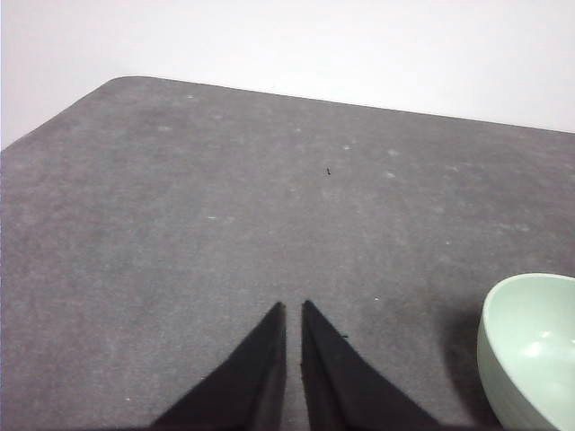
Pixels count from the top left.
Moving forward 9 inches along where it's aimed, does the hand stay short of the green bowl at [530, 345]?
no

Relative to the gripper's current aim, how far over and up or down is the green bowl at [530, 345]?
right: 6.2 inches / down: 4.2 inches

